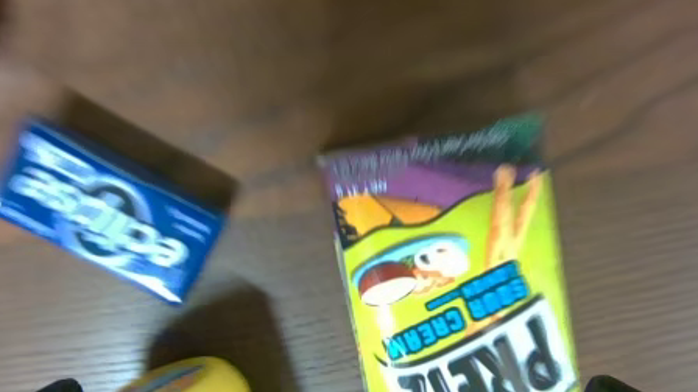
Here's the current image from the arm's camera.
The blue pack at pixel 72,192 — real length? Give it in meters. 0.076 m.
Not the length, the width: how wide is the blue pack at pixel 72,192? Give it in meters. 0.037 m.
